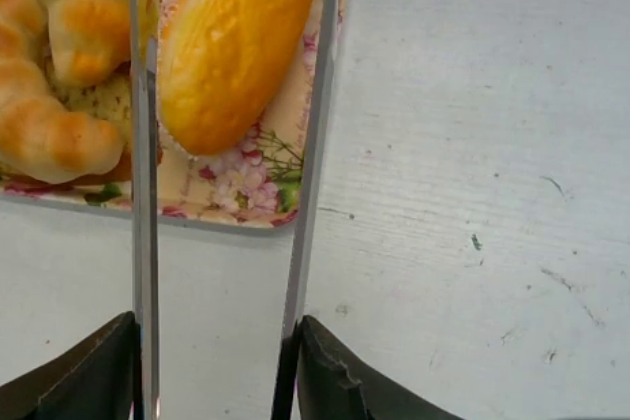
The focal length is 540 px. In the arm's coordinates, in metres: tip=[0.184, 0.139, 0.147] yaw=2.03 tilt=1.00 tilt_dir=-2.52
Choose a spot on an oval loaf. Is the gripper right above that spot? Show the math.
Oval loaf: at (236, 37)
Going straight down, the gripper lands at: (288, 325)
Gap right in the picture ~ -0.014 m
Gap up in the picture ~ 0.126 m
Picture right, in the arm's axes = (cos(yaw), sin(yaw)) = (cos(2.03), sin(2.03)) = (-0.443, 0.896)
Picture up, in the arm's axes = (-sin(yaw), cos(yaw)) = (-0.896, -0.443)
Move = gap right * picture right + gap up * picture up = -0.014 * (-0.443, 0.896) + 0.126 * (-0.896, -0.443) = (-0.107, -0.068) m
Target = tip + move = (0.184, 0.139) + (-0.107, -0.068) = (0.077, 0.071) m
Length of the move = sqrt((-0.107)**2 + (-0.068)**2) = 0.127 m
Lined up (within 0.02 m)? 0.127 >= 0.02, so no
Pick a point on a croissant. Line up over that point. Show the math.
Croissant: at (21, 105)
Going straight down, the gripper lands at: (288, 325)
Gap right in the picture ~ -0.118 m
Gap up in the picture ~ 0.102 m
Picture right, in the arm's axes = (cos(yaw), sin(yaw)) = (cos(2.03), sin(2.03)) = (-0.443, 0.896)
Picture up, in the arm's axes = (-sin(yaw), cos(yaw)) = (-0.896, -0.443)
Move = gap right * picture right + gap up * picture up = -0.118 * (-0.443, 0.896) + 0.102 * (-0.896, -0.443) = (-0.039, -0.151) m
Target = tip + move = (0.184, 0.139) + (-0.039, -0.151) = (0.145, -0.012) m
Length of the move = sqrt((-0.039)**2 + (-0.151)**2) = 0.156 m
Already lined up (within 0.02 m)? 0.156 >= 0.02, so no
